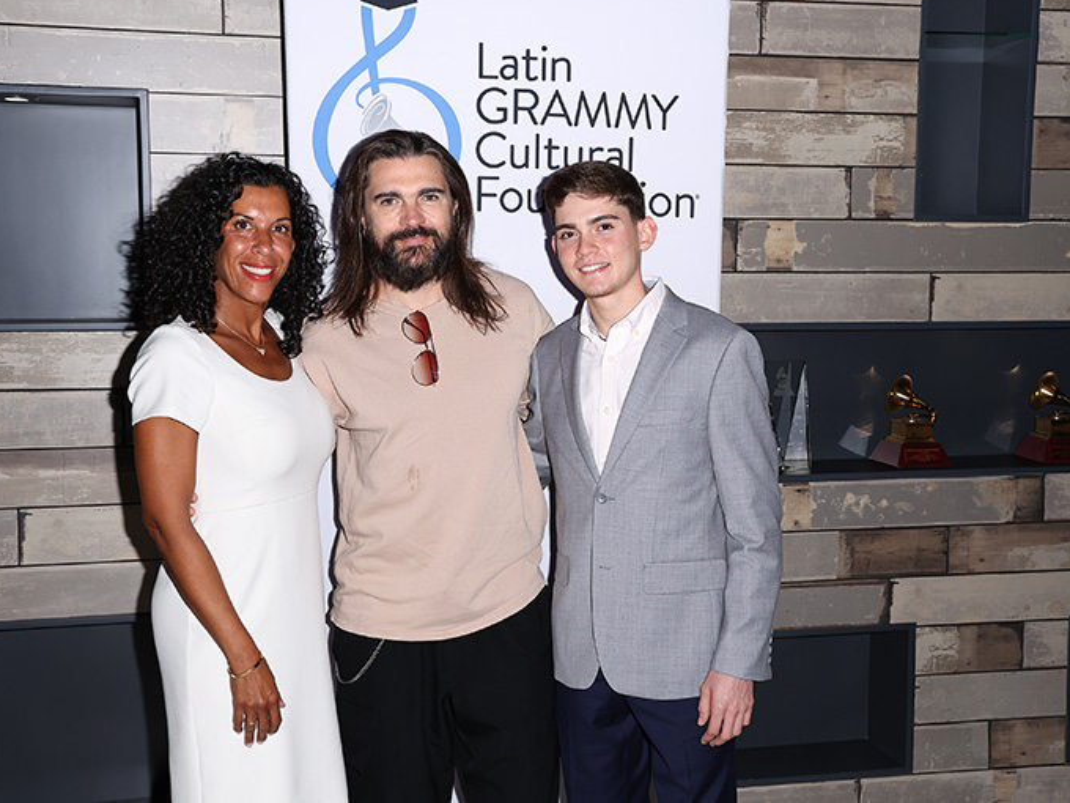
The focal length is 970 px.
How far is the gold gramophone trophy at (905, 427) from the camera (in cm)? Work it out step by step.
Endpoints: (906, 374), (906, 469)
Real size ~ 27.3 cm
Size in the image = 469 - 374 = 95 px
Depth = focal length * real size / size in the image = 970 * 27.3 / 95 = 278.7 cm
